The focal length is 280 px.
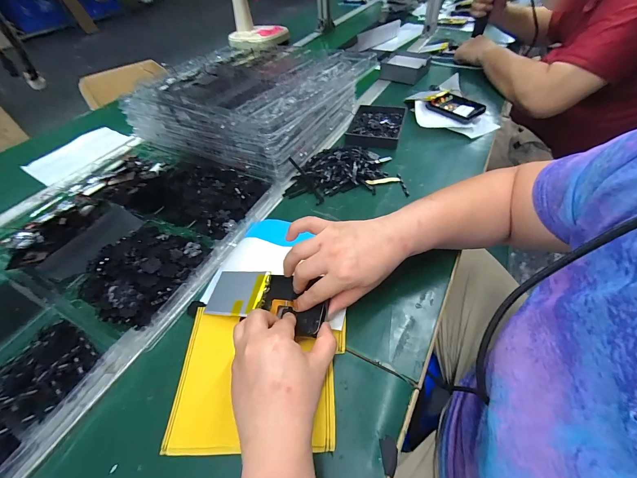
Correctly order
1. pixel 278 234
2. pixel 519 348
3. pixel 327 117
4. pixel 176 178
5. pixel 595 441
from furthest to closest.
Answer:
1. pixel 327 117
2. pixel 176 178
3. pixel 278 234
4. pixel 519 348
5. pixel 595 441

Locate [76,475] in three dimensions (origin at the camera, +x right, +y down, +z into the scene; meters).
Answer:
(-0.232, 0.227, 0.271)

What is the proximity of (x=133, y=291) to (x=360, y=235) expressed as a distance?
11.20 inches

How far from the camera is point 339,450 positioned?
0.263m

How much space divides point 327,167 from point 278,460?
0.434 meters

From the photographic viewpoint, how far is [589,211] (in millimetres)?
235

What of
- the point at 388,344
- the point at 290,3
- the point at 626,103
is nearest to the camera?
the point at 388,344

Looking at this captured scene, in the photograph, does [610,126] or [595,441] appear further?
[610,126]

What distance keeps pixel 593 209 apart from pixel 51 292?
629 mm

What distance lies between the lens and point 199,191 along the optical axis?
1.581ft

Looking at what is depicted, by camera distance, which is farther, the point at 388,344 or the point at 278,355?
the point at 388,344

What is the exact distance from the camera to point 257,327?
0.265m

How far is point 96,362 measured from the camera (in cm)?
33.5

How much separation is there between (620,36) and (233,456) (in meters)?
0.893

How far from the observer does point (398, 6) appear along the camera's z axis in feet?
4.429

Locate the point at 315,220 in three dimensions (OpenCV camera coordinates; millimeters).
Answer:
(-3, -21, 317)

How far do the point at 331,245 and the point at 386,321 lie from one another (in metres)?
0.122

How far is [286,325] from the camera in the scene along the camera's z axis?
0.277 m

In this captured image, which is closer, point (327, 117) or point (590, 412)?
point (590, 412)

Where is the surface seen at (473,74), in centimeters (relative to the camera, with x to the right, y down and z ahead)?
(43.5, -46.1, 79.4)

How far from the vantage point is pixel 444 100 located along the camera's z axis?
2.107ft

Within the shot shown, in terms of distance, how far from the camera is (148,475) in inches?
10.54

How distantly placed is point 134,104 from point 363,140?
0.497 metres
